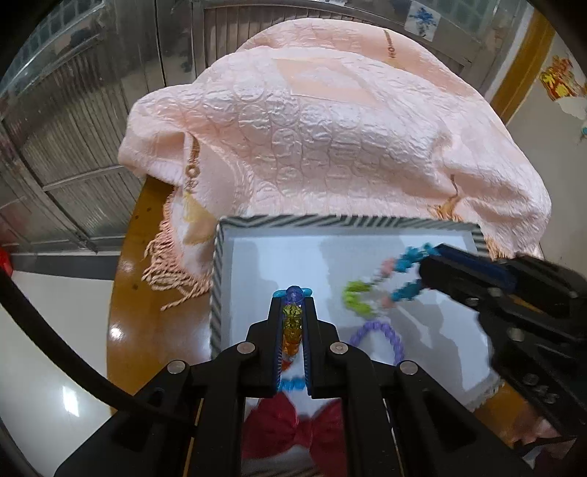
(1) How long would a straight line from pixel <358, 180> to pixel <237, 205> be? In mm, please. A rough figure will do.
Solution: 140 mm
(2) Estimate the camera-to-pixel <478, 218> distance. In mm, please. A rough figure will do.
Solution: 277 mm
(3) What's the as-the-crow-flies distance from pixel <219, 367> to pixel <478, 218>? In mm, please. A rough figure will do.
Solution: 399 mm
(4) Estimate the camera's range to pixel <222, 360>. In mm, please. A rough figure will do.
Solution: 66 mm
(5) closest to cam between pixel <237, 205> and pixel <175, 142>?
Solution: Pixel <175, 142>
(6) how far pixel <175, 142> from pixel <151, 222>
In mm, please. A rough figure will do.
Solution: 114 mm
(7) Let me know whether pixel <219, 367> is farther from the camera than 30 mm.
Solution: Yes
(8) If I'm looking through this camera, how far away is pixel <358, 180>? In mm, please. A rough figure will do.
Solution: 247 mm
